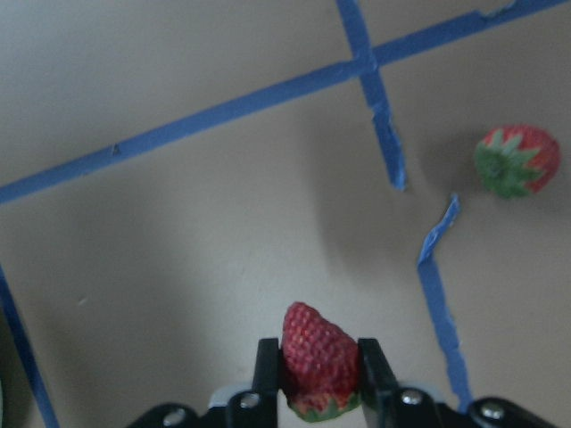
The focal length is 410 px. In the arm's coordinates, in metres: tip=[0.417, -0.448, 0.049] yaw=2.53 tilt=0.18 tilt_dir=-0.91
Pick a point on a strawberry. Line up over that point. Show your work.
Strawberry: at (318, 358)
Where the gripper would land: (318, 364)
Error right in the picture ≈ 0.002 m
Error up in the picture ≈ 0.011 m
Picture right, in the arm's axes = (cos(yaw), sin(yaw)) = (cos(2.53), sin(2.53)) = (-0.819, 0.574)
Picture up, in the arm's axes = (-sin(yaw), cos(yaw)) = (-0.574, -0.819)
Move = error right × picture right + error up × picture up = 0.002 × (-0.819, 0.574) + 0.011 × (-0.574, -0.819) = (-0.008, -0.008) m
New position = tip + move = (0.417, -0.448) + (-0.008, -0.008) = (0.409, -0.456) m
Distance to move = √((-0.008)² + (-0.008)²) = 0.011 m
Already lined up (within 0.02 m)? 0.011 < 0.02, so yes
